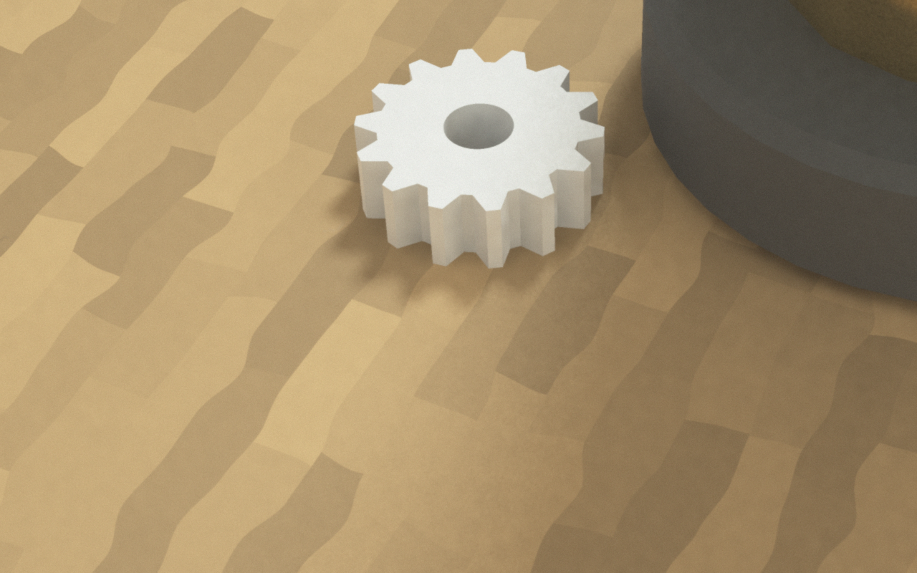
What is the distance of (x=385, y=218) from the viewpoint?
0.39 metres

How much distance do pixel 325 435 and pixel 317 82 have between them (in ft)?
0.35

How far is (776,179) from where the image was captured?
0.37 metres

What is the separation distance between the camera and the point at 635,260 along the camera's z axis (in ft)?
1.28

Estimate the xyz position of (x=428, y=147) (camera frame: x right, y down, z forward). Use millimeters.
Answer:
(-6, -29, 394)

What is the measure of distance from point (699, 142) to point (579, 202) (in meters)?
0.03

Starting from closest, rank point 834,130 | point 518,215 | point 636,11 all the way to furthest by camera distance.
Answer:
point 834,130 < point 518,215 < point 636,11

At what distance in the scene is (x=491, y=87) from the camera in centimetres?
40.7

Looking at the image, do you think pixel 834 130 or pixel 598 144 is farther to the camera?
pixel 598 144

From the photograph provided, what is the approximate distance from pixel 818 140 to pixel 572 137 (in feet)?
0.18

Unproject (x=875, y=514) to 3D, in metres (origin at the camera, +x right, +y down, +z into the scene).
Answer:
(0.076, 0.041, 0.342)

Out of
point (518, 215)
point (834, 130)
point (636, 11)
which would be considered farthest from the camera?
point (636, 11)

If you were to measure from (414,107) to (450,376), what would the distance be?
6.6 centimetres

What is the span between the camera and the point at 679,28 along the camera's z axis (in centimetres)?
38.8

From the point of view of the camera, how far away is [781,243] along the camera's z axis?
381mm

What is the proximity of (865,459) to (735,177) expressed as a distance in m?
0.07

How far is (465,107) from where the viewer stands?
1.324ft

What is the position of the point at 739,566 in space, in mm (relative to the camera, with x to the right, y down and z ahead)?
(50, 50, 335)

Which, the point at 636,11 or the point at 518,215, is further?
the point at 636,11

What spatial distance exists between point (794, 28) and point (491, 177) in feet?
0.23

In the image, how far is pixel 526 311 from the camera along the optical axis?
382 mm

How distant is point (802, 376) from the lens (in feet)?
1.20

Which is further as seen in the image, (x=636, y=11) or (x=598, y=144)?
(x=636, y=11)
